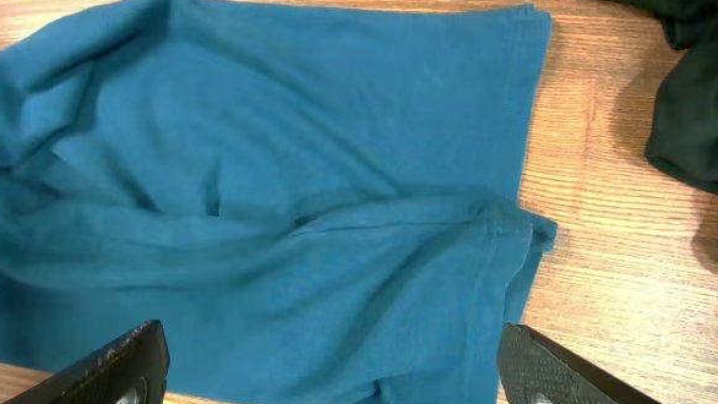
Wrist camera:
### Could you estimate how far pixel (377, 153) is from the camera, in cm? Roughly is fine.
29 centimetres.

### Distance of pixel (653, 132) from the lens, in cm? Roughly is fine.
25 centimetres.

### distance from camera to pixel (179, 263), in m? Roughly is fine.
0.29 metres.

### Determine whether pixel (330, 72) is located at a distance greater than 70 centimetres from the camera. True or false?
False.

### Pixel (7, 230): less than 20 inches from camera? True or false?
True.

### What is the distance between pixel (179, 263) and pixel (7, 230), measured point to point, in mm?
160 millimetres.

